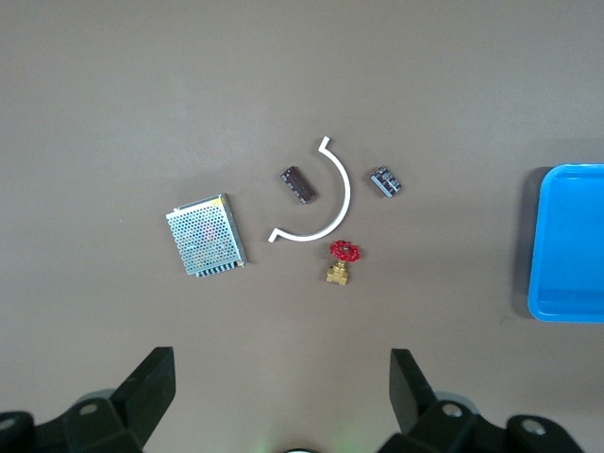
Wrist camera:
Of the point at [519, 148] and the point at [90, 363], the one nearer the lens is the point at [519, 148].
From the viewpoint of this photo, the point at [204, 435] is 726 mm away.
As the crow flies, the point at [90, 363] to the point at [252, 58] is 647 mm.
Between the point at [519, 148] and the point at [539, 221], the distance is 123 mm.
